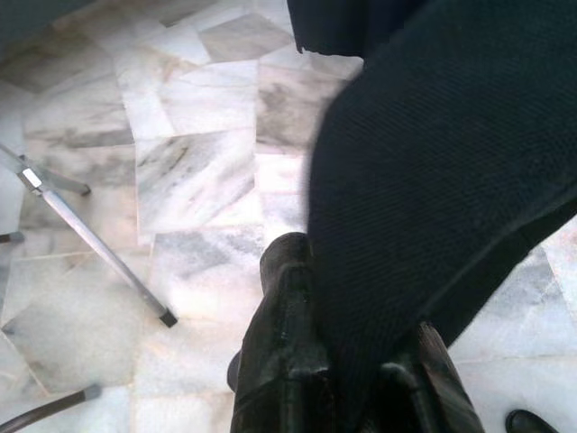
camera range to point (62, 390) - 29 inches
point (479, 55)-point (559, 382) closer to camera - point (479, 55)
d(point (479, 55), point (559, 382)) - 32 inches
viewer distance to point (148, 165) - 39 inches
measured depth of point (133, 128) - 42 inches
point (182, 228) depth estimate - 35 inches
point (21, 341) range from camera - 31 inches
